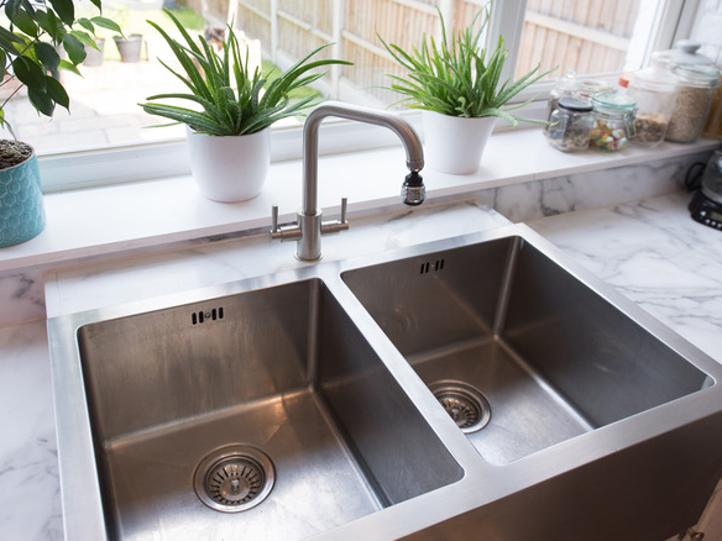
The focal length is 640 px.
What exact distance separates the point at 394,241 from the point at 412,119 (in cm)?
41

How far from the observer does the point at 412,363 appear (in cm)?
125

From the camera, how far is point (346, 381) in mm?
1048

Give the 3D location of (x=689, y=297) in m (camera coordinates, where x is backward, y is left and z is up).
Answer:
(-1.24, -0.62, -0.05)

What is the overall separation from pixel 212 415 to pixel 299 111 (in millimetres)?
553

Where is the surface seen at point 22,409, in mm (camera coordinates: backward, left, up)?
(-900, 483, -199)

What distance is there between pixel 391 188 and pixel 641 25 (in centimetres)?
89

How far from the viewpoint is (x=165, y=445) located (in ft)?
3.37

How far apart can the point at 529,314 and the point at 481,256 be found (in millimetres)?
150

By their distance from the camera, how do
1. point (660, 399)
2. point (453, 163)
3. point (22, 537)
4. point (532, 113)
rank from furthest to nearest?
point (532, 113)
point (453, 163)
point (660, 399)
point (22, 537)

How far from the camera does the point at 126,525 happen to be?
2.91 feet

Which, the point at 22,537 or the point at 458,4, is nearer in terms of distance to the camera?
the point at 22,537

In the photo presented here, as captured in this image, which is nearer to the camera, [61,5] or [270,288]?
[61,5]

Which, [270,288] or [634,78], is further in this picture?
[634,78]

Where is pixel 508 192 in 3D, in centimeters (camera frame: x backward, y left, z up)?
(-143, -32, 17)

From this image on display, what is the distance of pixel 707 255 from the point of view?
4.58ft

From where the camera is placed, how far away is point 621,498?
864mm

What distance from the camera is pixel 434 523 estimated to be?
27.4 inches

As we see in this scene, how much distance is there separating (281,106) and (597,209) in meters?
0.84

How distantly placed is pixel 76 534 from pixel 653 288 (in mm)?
1073

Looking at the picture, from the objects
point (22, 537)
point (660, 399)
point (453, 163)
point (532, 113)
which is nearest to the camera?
point (22, 537)

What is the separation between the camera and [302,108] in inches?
44.3

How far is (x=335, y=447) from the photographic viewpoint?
1049 mm
